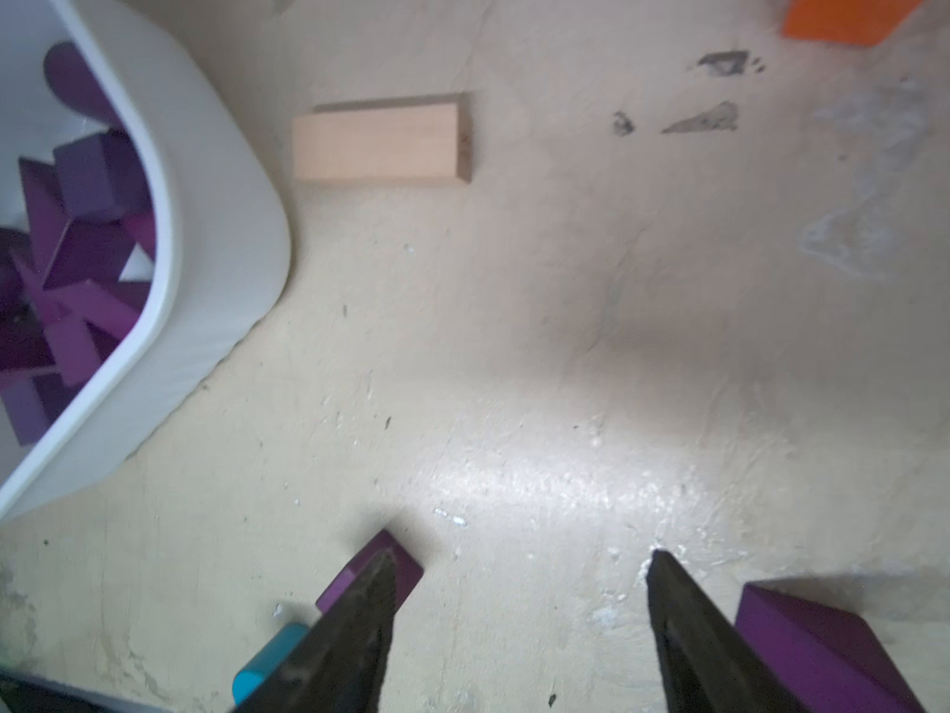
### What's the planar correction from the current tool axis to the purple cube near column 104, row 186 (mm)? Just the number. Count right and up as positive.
-193, 70

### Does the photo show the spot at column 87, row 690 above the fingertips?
no

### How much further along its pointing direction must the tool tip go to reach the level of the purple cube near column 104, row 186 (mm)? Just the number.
131

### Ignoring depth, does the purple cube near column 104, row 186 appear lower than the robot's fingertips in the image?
no

